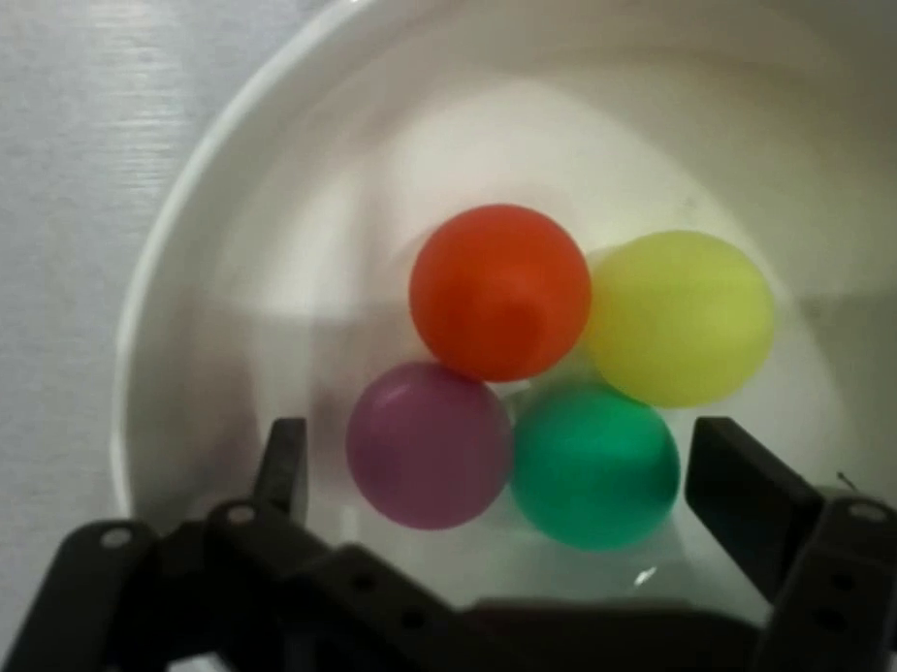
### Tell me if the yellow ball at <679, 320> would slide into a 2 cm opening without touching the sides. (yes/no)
no

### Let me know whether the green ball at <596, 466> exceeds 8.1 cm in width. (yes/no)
no

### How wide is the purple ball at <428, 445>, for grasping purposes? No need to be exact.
around 4 cm

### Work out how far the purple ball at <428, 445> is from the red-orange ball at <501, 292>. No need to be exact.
around 4 cm

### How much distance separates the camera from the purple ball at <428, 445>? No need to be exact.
around 16 cm

